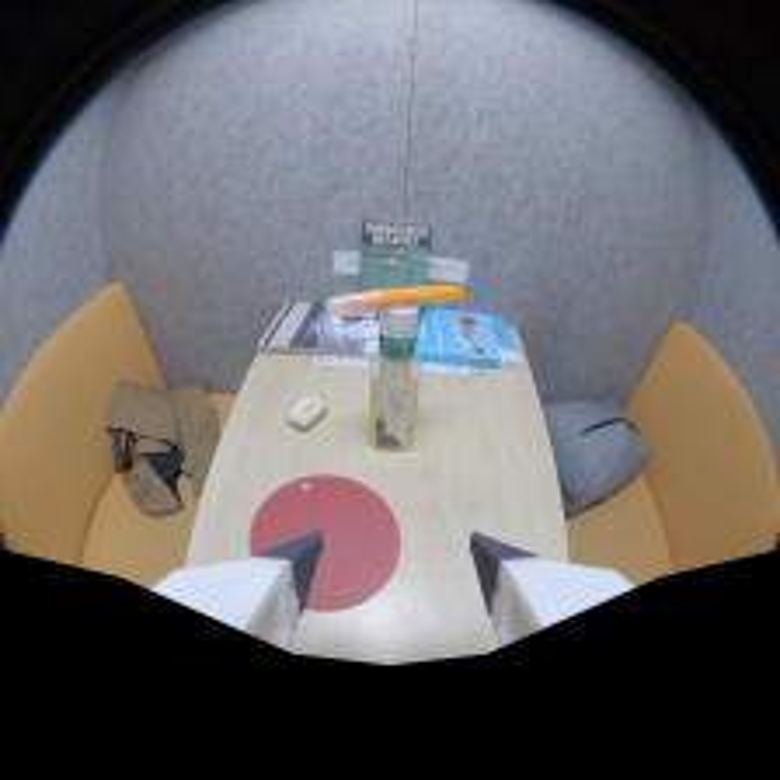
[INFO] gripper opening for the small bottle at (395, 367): 5 cm.
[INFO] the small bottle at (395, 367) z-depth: 33 cm.
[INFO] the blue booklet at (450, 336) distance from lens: 60 cm.
